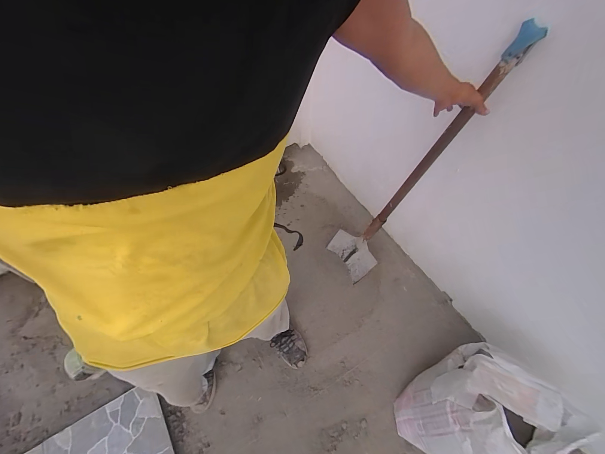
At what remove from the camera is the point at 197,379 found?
0.715m

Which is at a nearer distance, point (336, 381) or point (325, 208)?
point (336, 381)

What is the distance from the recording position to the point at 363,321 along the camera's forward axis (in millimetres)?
1220

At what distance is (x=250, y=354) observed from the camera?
3.686ft

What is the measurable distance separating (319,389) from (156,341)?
922mm

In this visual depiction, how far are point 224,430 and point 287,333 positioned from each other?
15.61 inches

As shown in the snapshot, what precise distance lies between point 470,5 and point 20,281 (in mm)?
1911

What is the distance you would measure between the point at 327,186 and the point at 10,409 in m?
1.618

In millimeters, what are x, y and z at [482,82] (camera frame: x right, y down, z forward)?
(426, -342, 653)

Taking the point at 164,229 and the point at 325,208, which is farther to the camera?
the point at 325,208

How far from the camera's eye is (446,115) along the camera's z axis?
758 millimetres

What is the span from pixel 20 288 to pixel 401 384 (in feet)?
5.501

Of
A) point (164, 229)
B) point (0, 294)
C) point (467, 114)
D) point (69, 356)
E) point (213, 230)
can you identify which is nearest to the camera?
point (164, 229)

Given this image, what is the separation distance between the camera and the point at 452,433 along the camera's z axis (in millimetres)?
825

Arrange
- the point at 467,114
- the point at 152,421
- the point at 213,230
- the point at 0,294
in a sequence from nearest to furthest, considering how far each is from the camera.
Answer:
the point at 213,230 < the point at 467,114 < the point at 152,421 < the point at 0,294

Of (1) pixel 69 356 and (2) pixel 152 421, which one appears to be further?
(2) pixel 152 421

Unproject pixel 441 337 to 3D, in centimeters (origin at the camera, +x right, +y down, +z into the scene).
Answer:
(57.4, 45.6, 114.1)

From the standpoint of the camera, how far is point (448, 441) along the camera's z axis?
84.6 centimetres

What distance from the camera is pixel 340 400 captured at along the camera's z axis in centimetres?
107.2

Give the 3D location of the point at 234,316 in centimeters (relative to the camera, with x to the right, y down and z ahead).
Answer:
(-9.7, 12.9, 39.8)

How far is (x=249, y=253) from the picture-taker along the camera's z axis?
340 mm

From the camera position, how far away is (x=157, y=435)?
3.199 feet

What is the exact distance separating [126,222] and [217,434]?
3.624 feet
